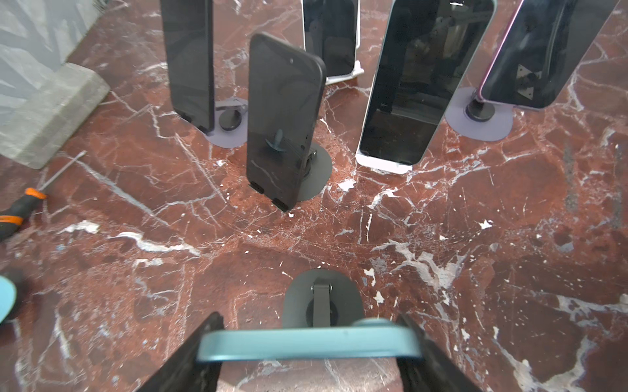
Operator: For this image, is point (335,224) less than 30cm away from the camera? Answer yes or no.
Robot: Yes
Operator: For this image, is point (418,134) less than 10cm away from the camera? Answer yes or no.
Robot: No
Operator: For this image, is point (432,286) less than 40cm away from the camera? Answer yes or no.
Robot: Yes
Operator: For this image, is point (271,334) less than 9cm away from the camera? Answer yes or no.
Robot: Yes
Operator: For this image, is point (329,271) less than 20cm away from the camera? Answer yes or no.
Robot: No
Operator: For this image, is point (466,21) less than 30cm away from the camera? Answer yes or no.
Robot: Yes
